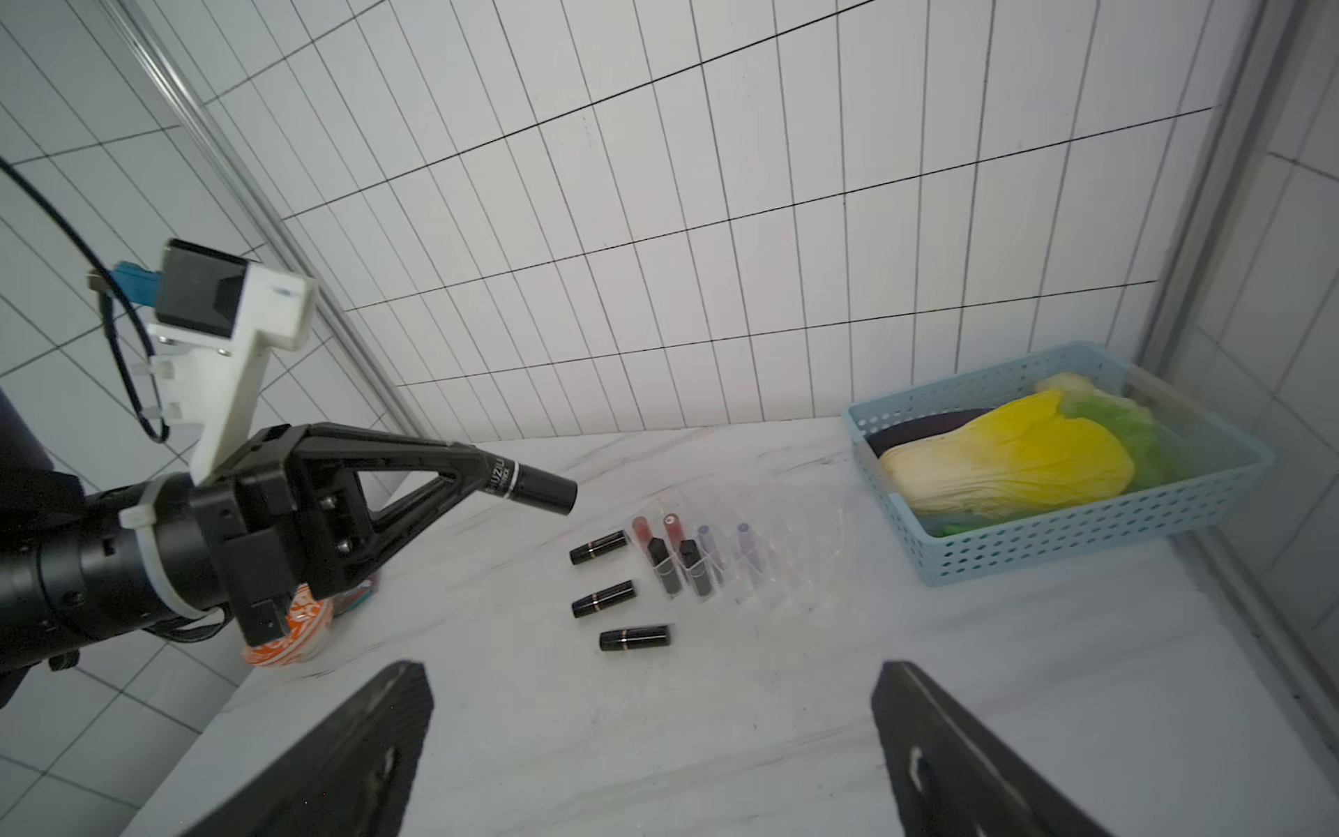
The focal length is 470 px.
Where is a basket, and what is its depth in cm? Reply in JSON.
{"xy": [1090, 533], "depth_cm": 43.7}
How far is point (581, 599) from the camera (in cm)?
58.0
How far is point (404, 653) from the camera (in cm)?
61.2
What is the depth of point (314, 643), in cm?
65.4
